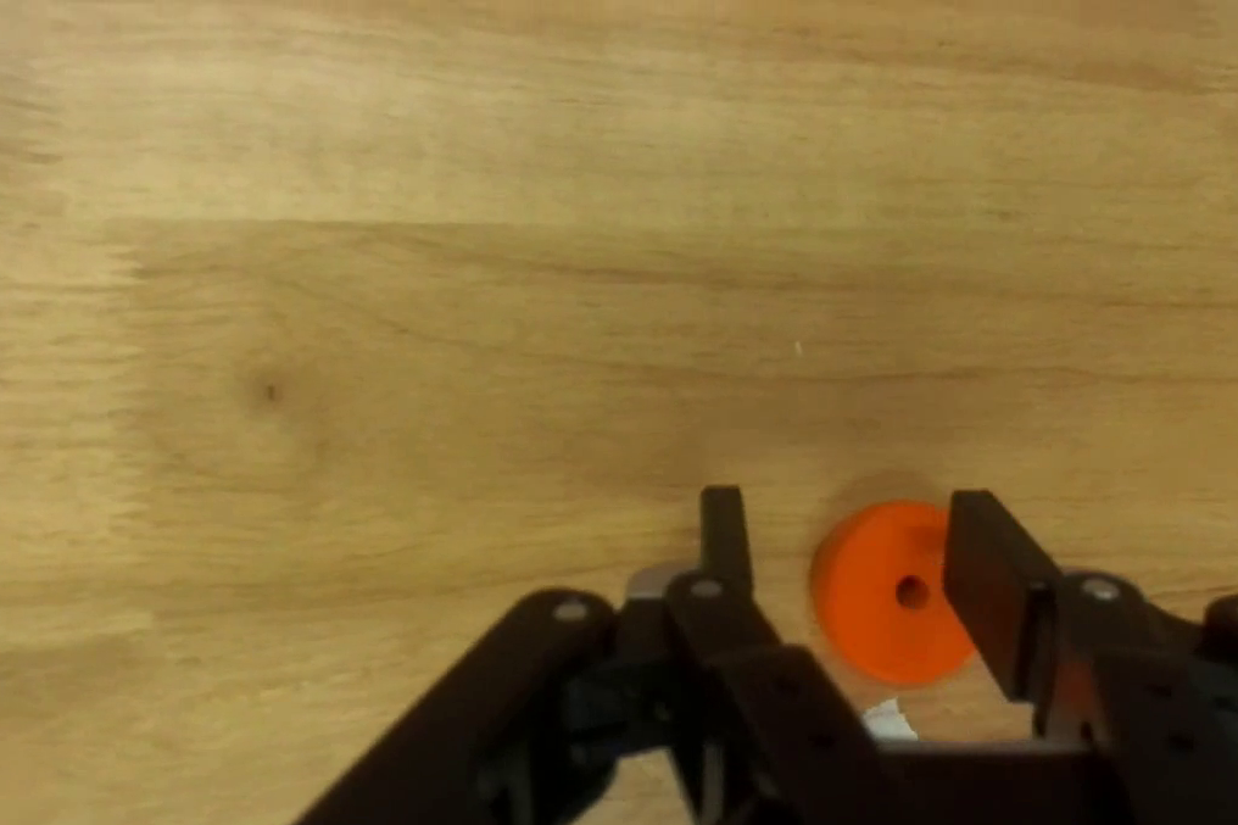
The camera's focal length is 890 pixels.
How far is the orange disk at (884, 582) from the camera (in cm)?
17.7
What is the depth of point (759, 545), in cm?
18.5
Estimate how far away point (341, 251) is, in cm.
17.1
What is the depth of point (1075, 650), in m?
0.108
